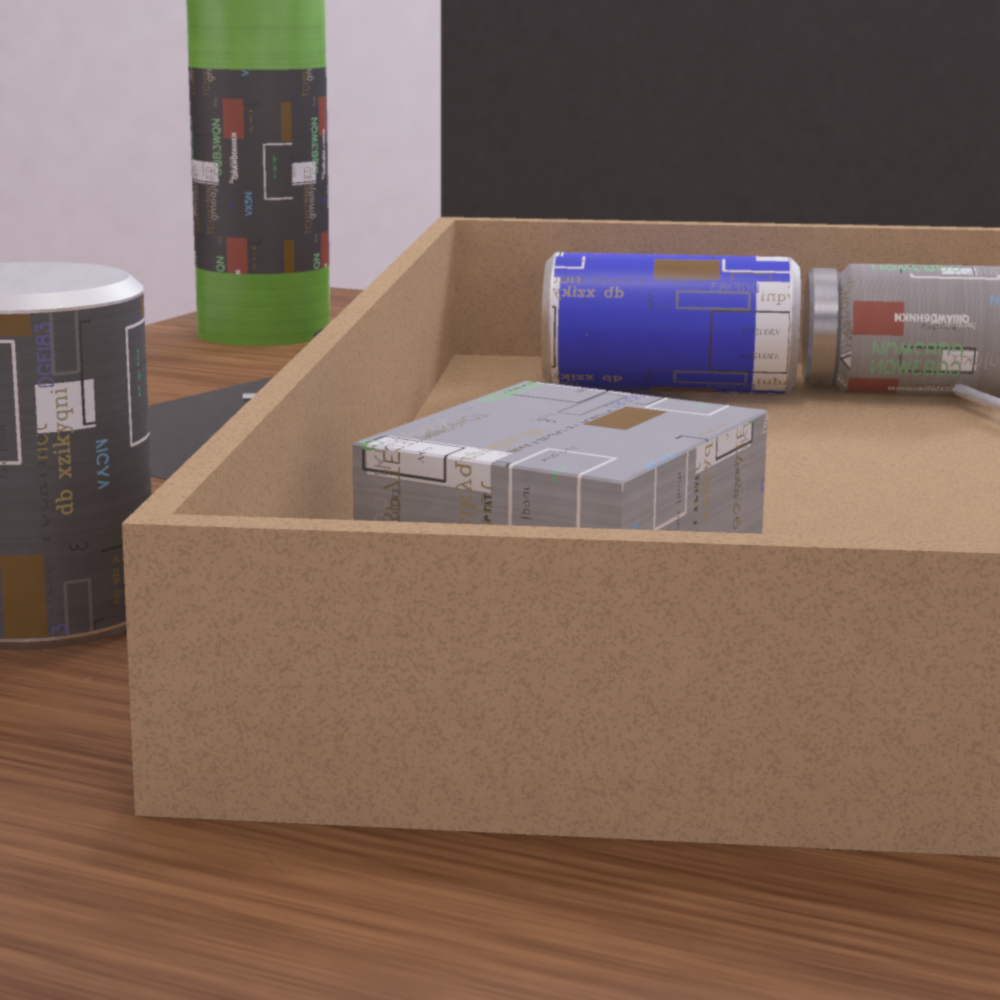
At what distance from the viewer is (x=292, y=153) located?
1068 mm

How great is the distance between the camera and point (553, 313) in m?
0.931

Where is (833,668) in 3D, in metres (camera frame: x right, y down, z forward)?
(0.078, 0.039, 0.458)

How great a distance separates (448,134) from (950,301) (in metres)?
0.654

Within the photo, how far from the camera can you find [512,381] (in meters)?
0.984

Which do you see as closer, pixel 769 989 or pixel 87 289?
pixel 769 989

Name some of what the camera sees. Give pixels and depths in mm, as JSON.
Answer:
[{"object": "can", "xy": [671, 322], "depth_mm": 926}]

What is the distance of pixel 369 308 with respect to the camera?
76.2 centimetres

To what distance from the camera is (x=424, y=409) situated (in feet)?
3.017

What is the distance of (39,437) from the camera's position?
58.3 centimetres

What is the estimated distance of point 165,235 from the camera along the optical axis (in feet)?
13.056

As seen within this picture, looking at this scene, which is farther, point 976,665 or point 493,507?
point 493,507

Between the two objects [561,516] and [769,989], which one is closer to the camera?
[769,989]

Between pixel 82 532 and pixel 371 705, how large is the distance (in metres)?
0.162

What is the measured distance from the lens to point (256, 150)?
3.480 ft

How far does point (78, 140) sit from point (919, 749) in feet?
12.027

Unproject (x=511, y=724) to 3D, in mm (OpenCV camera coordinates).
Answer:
(3, 54, 469)

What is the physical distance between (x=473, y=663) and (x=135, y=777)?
0.295 ft
